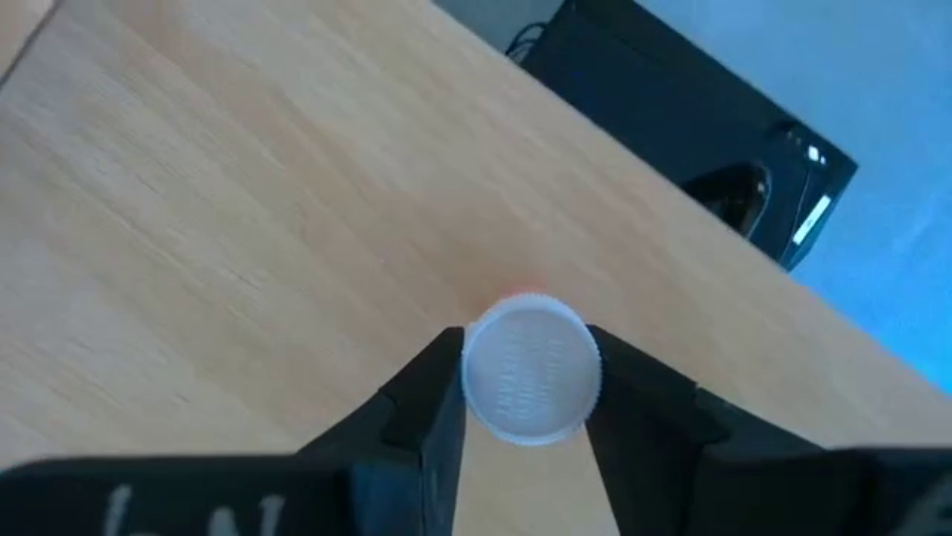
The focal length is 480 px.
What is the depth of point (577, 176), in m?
0.148
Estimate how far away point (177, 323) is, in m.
0.153
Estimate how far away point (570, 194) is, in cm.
14.9
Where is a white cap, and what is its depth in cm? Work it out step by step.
Position in the image: (530, 349)
Opposite edges: (531, 294), (531, 444)
Apparent span = 444 − 294 = 150 px
True span ≈ 2.8 cm
Distance = focal length × true span / apparent span = 480 × 2.8 / 150 = 9.0 cm
